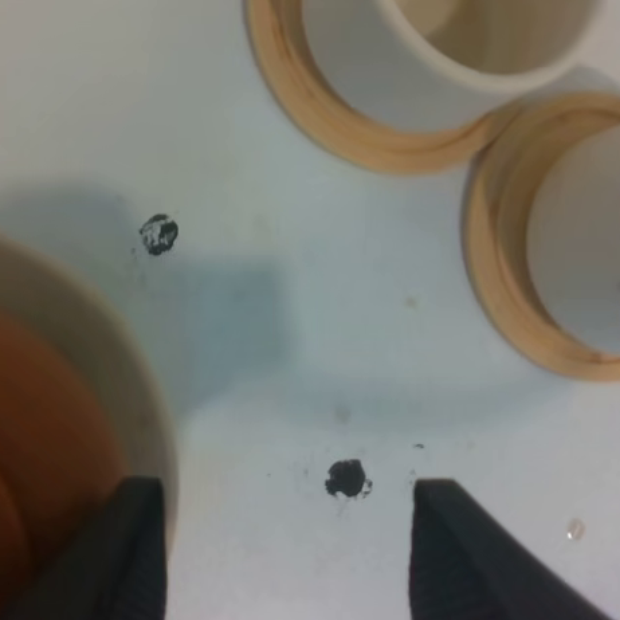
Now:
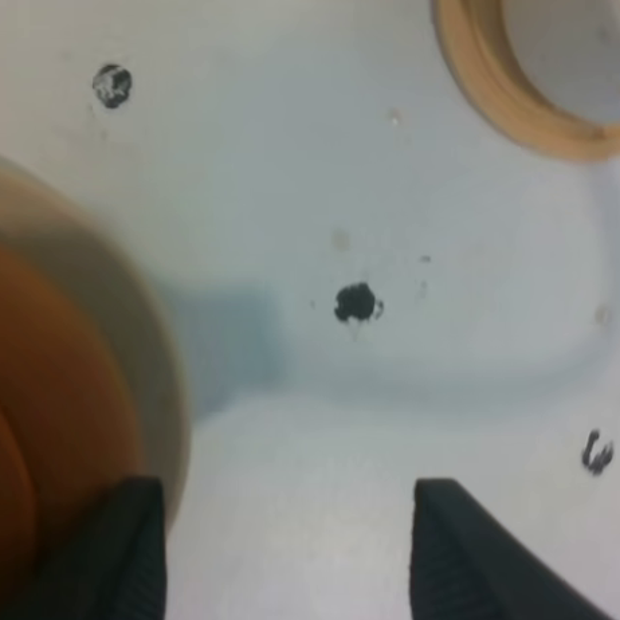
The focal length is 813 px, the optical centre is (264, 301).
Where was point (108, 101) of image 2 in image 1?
[151, 247]
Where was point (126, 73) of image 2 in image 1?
[174, 225]
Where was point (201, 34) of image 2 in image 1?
[250, 202]
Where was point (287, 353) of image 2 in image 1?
[273, 517]
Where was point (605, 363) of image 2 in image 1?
[571, 578]
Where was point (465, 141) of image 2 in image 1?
[472, 342]
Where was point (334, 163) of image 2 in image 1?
[350, 341]
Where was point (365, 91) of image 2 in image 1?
[389, 280]
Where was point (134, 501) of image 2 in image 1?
on the gripper
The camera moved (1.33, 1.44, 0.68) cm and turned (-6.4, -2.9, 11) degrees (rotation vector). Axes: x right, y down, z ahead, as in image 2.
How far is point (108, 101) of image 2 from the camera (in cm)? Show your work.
In image 1: (151, 247)
Lens distortion: small
With the camera's turn undone = (151, 247) rotated by (6.4, 2.9, -11) degrees = (174, 175)
Parallax in y = 175 − 101 = 74 px
Pixels from centre = 175 − 301 = -126 px
Depth = (focal length × move down − pixels from centre × move ahead) / parallax = (813 × 1.44 − (-126) × 0.68) / 74 = (1170.72 − (-85.68)) / 74 = 1256.4 / 74 = 17.0 cm
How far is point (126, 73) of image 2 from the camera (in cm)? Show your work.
In image 1: (174, 225)
Lens distortion: small
With the camera's turn undone = (174, 225) rotated by (6.4, 2.9, -11) degrees = (192, 148)
Parallax in y = 148 − 73 = 75 px
Pixels from centre = 148 − 301 = -153 px
Depth = (focal length × move down − pixels from centre × move ahead) / parallax = (813 × 1.44 − (-153) × 0.68) / 75 = (1170.72 − (-104.04)) / 75 = 1274.76 / 75 = 17.0 cm
